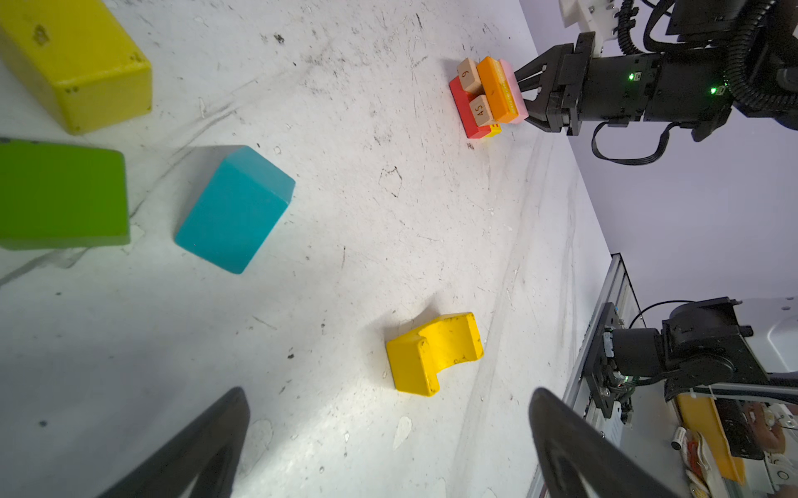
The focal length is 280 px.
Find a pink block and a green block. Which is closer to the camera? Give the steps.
Pink block: pixel (525, 111), depth ≈ 30.4 cm
Green block: pixel (62, 184), depth ≈ 9.2 cm
Comparison: 9.2 < 30.4
Answer: green block
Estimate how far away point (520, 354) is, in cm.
27.6
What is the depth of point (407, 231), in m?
0.211
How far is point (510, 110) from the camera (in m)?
0.274
